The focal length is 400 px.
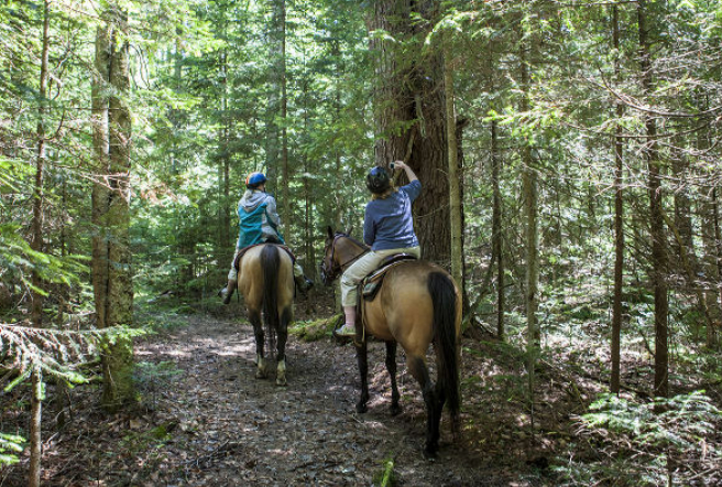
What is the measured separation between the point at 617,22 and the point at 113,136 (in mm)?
7010

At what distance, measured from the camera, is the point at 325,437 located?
5051 millimetres

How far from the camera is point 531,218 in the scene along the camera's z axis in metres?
5.07

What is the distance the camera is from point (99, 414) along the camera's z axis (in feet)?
15.6

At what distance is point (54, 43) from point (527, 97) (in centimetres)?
506

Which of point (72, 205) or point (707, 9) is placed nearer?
point (72, 205)

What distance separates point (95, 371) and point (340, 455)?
3420 millimetres

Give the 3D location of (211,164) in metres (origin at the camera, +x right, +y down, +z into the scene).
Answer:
(-6.64, -3.50, 17.77)

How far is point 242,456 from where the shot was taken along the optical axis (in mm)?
4508

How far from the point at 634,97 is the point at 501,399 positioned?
4007mm

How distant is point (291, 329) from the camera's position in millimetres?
11142

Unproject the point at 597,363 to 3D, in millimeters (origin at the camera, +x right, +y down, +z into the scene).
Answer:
(4516, 2286, 7651)

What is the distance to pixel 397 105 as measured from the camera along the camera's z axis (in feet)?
22.0

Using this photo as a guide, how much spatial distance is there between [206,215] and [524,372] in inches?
593

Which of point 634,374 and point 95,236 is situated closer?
point 95,236

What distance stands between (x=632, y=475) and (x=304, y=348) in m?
7.18

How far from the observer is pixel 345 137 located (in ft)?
23.1

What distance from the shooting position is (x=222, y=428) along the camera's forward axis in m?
5.11

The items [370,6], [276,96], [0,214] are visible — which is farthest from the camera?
[276,96]

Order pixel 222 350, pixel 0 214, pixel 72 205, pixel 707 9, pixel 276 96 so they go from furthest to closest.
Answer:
pixel 276 96, pixel 222 350, pixel 707 9, pixel 72 205, pixel 0 214

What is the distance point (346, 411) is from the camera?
5.98 m

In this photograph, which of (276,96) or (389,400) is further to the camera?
(276,96)

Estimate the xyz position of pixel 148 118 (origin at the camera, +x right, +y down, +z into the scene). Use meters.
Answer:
(-2.76, -1.62, 5.17)
